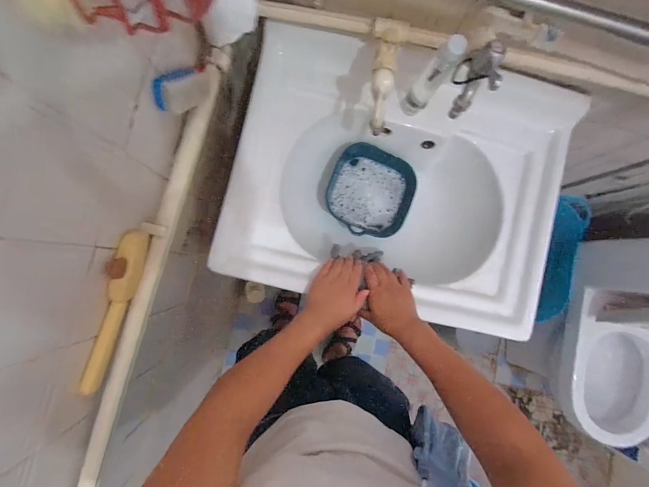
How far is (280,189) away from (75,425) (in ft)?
1.424

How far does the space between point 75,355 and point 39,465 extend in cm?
11.6

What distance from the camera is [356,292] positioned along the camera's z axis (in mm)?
520

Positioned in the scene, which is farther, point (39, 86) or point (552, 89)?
point (552, 89)

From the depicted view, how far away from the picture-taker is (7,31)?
0.664ft

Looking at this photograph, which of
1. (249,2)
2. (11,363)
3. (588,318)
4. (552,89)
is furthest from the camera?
(588,318)

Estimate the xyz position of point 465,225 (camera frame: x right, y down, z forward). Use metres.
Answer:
(0.292, -0.037, 0.622)

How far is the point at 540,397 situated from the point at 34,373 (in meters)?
1.723

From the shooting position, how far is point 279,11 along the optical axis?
0.459m

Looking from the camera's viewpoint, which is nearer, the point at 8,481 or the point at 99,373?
the point at 8,481

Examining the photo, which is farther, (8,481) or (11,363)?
(8,481)

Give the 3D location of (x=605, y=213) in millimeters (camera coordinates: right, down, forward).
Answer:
(951, -100, 1014)

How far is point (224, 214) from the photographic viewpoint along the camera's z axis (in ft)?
1.709

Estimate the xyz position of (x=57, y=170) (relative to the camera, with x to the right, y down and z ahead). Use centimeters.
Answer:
(-23.5, -6.4, 26.4)

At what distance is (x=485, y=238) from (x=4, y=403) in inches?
27.72

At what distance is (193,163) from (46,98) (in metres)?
0.201

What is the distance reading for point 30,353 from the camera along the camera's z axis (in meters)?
0.276

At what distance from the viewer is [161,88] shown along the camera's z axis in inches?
14.16

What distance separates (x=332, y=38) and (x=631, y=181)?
0.982 metres

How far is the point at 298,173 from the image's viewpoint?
597mm

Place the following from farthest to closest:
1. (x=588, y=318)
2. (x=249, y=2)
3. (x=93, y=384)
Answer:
(x=588, y=318), (x=249, y=2), (x=93, y=384)

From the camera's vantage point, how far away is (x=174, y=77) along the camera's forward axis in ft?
1.220

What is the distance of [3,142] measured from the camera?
0.214 meters
